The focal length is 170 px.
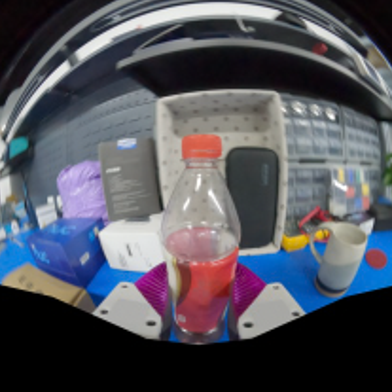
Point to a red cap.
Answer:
[201,148]

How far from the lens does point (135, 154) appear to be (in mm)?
367

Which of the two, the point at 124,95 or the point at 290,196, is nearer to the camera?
the point at 290,196

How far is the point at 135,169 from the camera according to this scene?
1.224 feet

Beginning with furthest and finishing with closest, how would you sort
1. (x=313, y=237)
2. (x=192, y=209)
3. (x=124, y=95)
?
(x=124, y=95) → (x=313, y=237) → (x=192, y=209)

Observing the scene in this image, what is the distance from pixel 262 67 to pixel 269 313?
445 millimetres

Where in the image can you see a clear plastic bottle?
(199, 248)

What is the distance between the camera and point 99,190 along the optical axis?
0.39 meters

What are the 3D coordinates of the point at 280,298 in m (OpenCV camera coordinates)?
(0.049, 0.059, 0.072)

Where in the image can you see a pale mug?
[338, 258]

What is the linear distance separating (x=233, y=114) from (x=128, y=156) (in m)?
0.27

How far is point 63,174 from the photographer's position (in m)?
0.38

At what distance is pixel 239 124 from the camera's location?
13.62 inches

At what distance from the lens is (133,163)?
14.54 inches

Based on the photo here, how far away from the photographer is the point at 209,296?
0.316 ft

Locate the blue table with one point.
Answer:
(375,282)

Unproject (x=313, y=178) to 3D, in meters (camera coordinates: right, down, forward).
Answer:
(0.320, -0.046, 0.367)

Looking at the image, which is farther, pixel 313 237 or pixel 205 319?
pixel 313 237

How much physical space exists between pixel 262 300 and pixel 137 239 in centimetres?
26.9

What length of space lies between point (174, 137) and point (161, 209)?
187mm

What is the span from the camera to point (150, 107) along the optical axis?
20.74 inches
